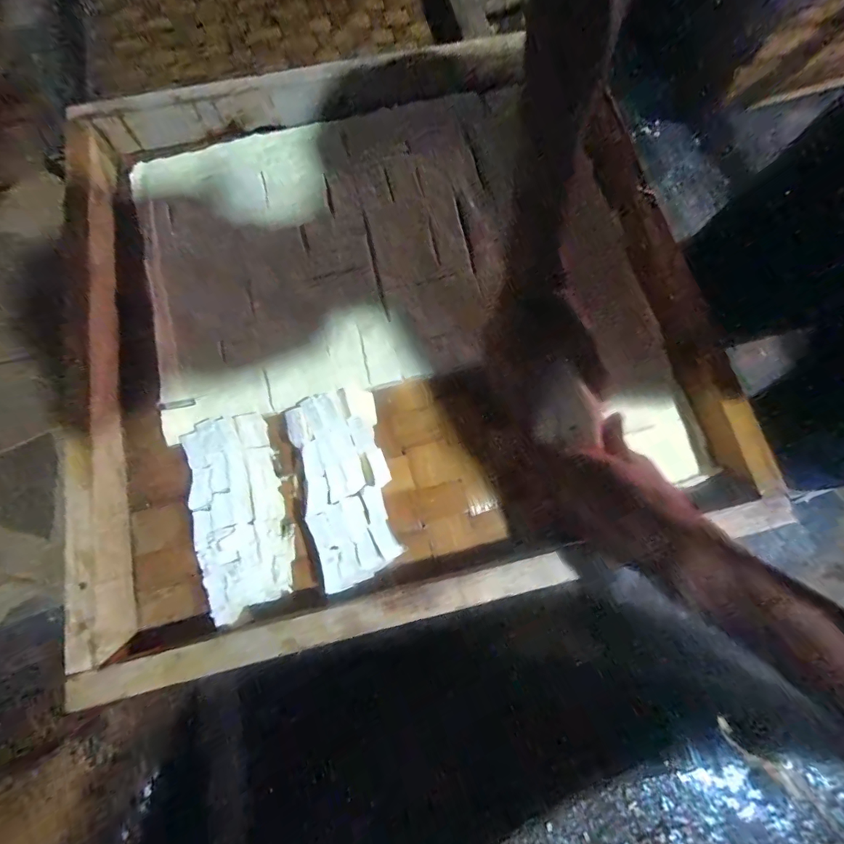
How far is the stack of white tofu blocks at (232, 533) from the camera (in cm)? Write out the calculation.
Opposite edges: (217, 418), (262, 604)
True size ≈ 17.4 cm
Size in pixels = √((262 - 217)² + (604 - 418)²) = 191 px
Focal length ≈ 430 px
Depth = focal length · true size / size in pixels = 430 · 17.4 / 191 = 39.2 cm
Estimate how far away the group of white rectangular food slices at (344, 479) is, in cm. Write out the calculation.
Opposite edges: (326, 393), (364, 582)
True size ≈ 17.9 cm
Size in pixels = √((364 - 326)² + (582 - 393)²) = 193 px
Depth = focal length · true size / size in pixels = 430 · 17.9 / 193 = 39.9 cm
